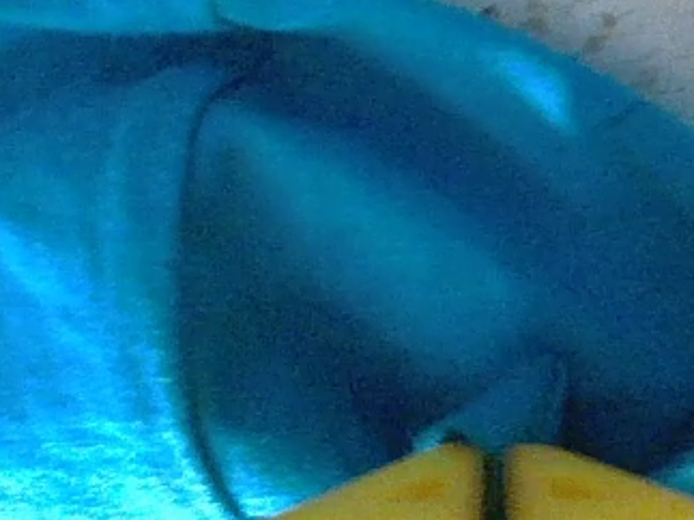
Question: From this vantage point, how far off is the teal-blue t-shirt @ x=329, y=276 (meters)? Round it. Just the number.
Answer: 0.10

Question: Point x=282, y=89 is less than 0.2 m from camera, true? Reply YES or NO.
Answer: YES

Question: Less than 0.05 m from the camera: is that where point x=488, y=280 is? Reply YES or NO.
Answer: NO

